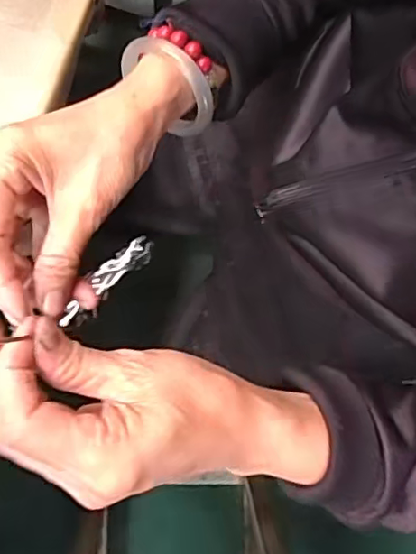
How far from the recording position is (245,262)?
517mm

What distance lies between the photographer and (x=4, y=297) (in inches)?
9.48

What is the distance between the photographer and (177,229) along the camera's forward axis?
0.718 metres

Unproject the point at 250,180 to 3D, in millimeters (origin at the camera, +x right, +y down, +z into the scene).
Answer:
(35, -85, 463)

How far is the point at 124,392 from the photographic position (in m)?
0.253

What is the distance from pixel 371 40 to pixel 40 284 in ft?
0.683

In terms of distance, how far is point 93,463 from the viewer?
23.6 cm

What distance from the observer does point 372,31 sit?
27.0cm

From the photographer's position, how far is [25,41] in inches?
16.79

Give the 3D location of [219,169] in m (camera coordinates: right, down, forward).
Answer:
(0.010, -0.103, 0.500)

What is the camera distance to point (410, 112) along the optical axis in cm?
25.0

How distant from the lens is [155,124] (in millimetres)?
263

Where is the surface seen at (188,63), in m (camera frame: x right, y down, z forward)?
(-0.011, -0.115, 0.273)
